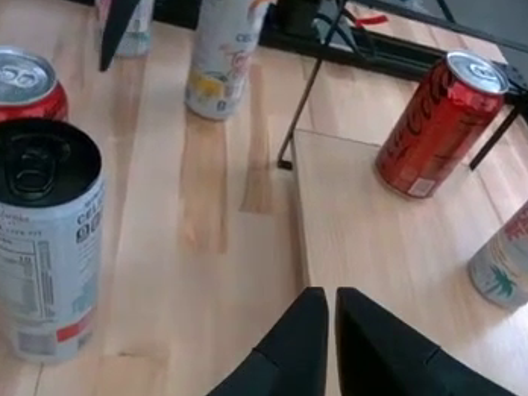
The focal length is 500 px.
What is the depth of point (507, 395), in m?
0.062
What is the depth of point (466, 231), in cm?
45.3
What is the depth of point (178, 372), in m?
0.333
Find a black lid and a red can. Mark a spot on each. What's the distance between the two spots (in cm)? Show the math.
Black lid: pixel (31, 158), depth ~ 21.5 cm
Red can: pixel (455, 103), depth ~ 37.3 cm
Gap across the image ~ 24.6 cm
Depth gap = 37.3 - 21.5 = 15.8 cm
Straight-line distance = sqrt(gap across the image**2 + depth gap**2) = sqrt(24.6**2 + 15.8**2) = 29.2 cm
